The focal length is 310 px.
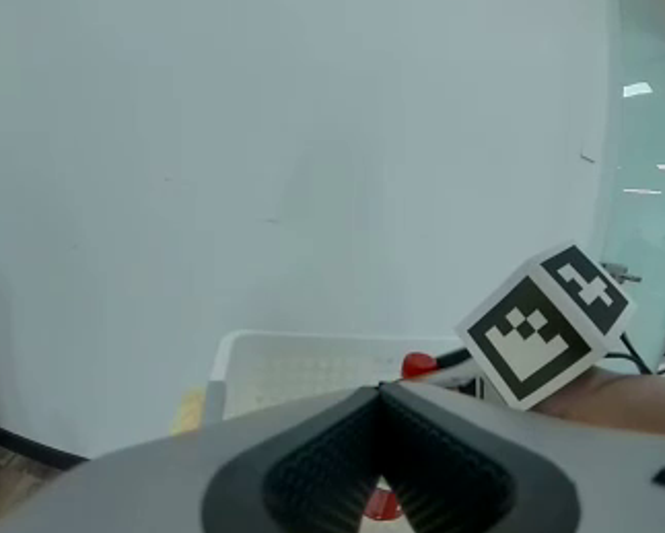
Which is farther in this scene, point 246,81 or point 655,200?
point 655,200

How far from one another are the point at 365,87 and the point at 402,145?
0.186 metres

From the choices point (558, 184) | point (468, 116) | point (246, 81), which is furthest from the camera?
point (558, 184)

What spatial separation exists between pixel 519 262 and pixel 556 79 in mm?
676

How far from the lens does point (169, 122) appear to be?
697 mm

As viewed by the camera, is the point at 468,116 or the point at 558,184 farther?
the point at 558,184

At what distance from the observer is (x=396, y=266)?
2.843ft

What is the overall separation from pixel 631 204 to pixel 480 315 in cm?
138.4

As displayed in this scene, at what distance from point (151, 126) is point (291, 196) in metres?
0.402

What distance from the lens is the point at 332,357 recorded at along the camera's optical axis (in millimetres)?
346

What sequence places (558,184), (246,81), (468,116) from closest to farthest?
(246,81), (468,116), (558,184)

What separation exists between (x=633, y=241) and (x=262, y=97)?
1.506 meters

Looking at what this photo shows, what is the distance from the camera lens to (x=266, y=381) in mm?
331

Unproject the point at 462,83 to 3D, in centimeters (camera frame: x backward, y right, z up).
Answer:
(-76.2, 37.2, 53.9)

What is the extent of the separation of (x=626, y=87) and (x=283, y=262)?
1499mm

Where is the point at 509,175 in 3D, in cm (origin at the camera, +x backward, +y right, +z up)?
(-85.2, 55.7, 28.2)

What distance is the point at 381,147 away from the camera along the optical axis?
78.1 cm

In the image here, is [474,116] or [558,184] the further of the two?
[558,184]

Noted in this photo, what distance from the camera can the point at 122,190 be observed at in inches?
28.37

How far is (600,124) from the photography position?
85.0 cm

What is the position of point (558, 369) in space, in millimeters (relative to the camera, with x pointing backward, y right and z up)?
(-131, 113, -56)

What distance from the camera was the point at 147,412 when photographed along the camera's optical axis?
0.873 m

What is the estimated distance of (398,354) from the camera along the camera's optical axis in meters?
0.368
